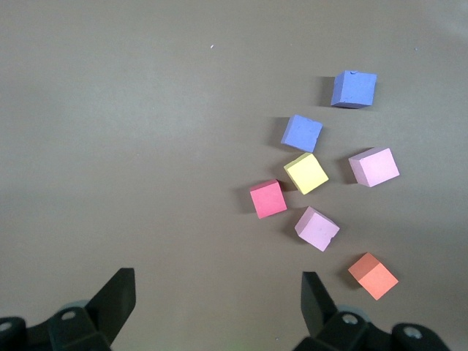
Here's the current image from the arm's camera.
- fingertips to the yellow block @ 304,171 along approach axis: 41cm
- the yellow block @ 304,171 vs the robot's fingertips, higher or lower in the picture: higher
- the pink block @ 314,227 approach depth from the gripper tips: 41cm
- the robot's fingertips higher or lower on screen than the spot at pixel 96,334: higher
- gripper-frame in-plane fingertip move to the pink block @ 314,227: right: 17cm / down: 7cm
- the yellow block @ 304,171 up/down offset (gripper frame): up: 4cm
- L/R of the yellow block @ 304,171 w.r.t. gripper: right
